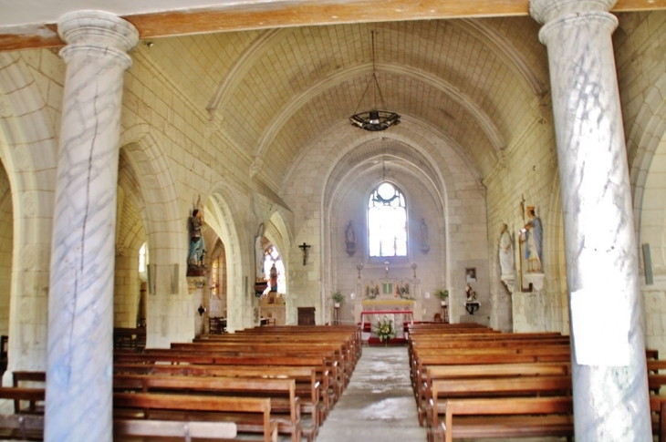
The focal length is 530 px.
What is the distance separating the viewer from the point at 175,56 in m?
8.90

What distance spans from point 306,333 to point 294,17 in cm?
759

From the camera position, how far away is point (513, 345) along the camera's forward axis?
25.1 ft

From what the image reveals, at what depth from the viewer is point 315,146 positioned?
17812 mm

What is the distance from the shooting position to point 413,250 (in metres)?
24.9

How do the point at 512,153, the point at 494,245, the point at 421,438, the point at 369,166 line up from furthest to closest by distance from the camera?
the point at 369,166 > the point at 494,245 > the point at 512,153 > the point at 421,438

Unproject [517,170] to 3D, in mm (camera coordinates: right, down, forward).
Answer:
(4345, -1180, 12516)

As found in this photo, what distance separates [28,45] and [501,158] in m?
11.3

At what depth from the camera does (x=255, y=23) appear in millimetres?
4625

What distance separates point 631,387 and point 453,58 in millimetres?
10260

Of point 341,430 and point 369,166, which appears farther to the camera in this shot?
point 369,166

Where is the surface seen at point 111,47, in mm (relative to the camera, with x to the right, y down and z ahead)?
(-1858, -1456, 4469)

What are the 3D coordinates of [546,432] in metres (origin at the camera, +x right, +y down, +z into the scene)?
(1.73, 1.72, 4.32)

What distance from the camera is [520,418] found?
455cm

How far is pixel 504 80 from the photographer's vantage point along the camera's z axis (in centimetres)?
1150

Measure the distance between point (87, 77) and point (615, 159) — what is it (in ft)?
13.8

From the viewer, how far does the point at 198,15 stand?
14.6 feet

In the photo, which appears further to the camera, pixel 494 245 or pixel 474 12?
pixel 494 245

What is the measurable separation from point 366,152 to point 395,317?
6.73 metres

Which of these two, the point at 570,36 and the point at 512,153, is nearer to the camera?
the point at 570,36

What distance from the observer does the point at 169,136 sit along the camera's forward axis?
9.09 meters

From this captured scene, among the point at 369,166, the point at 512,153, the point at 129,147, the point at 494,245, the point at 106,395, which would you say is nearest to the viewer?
the point at 106,395

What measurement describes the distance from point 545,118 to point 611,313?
7108mm
